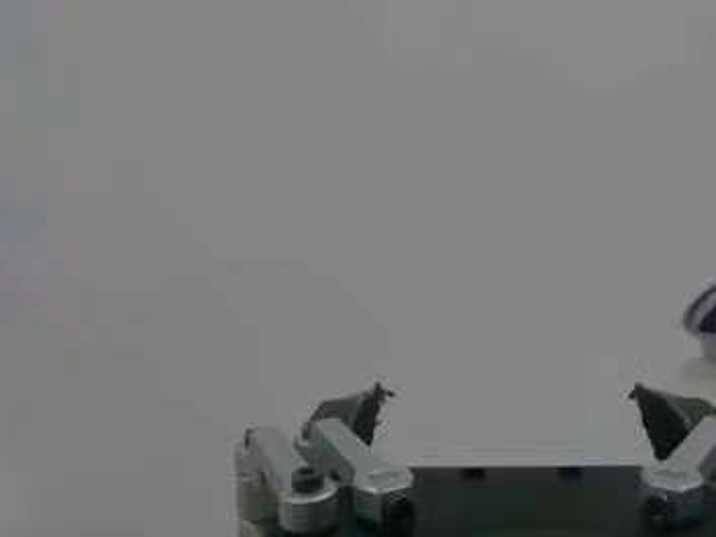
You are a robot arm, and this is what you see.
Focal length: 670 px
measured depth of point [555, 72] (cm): 61.8
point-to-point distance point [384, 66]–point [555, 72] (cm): 16.4
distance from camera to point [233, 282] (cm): 64.7
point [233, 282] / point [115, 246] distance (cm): 11.1
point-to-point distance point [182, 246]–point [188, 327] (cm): 7.5
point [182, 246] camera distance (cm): 65.0
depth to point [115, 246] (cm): 65.5
